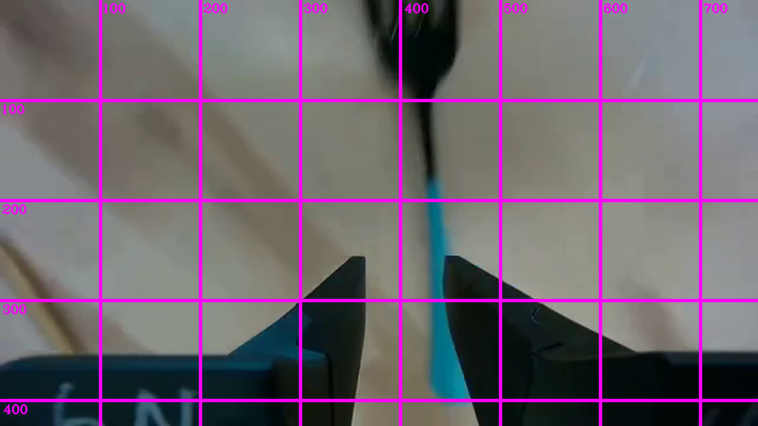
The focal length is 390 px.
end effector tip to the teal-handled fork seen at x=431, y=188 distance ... 1 in
